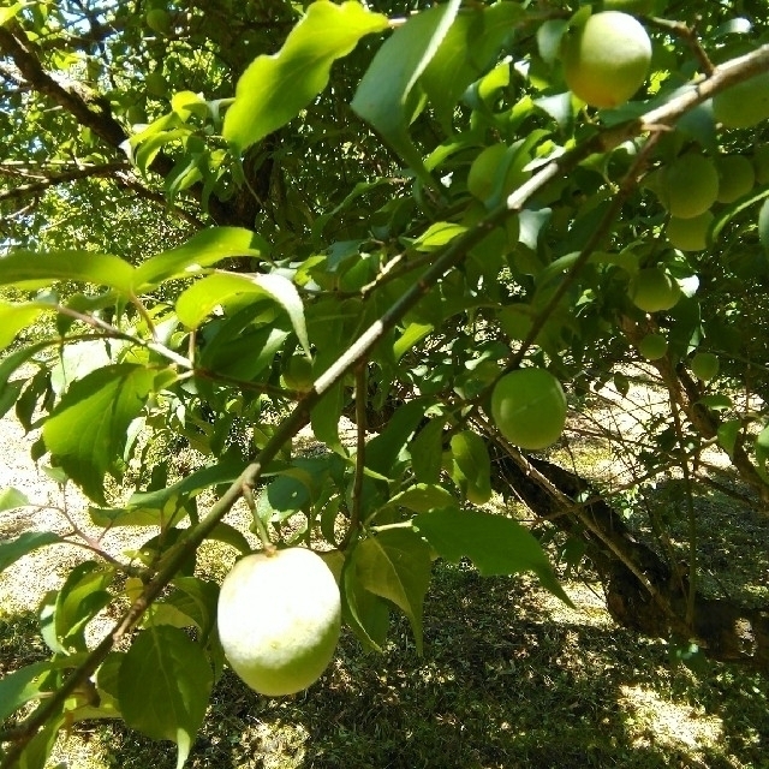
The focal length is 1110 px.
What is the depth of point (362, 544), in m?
0.382
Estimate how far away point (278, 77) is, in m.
0.332
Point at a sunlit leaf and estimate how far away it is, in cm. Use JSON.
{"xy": [96, 422], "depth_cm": 36.3}
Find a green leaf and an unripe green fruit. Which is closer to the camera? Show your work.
Green leaf: pixel (488, 544), depth ≈ 35.0 cm
Unripe green fruit: pixel (279, 620), depth ≈ 31.1 cm
Comparison: 31.1 < 35.0
Answer: unripe green fruit
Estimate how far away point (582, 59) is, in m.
0.340
